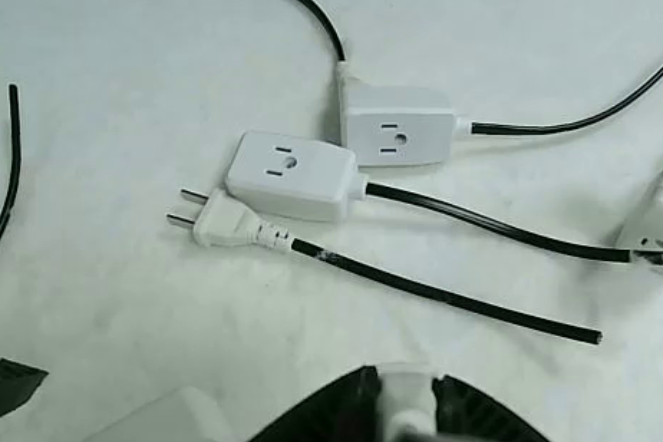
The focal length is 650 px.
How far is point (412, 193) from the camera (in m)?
0.289
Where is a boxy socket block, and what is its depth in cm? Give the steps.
Pixel: (293, 172)
Endpoints: (230, 167), (364, 189)
Apparent span = √((364 - 230)² + (189 - 167)²) = 136 px
Actual span ≈ 5.5 cm
Depth = focal length × actual span / apparent span = 650 × 5.5 / 136 = 26.3 cm
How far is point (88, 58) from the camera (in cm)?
31.9
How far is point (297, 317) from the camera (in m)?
0.261
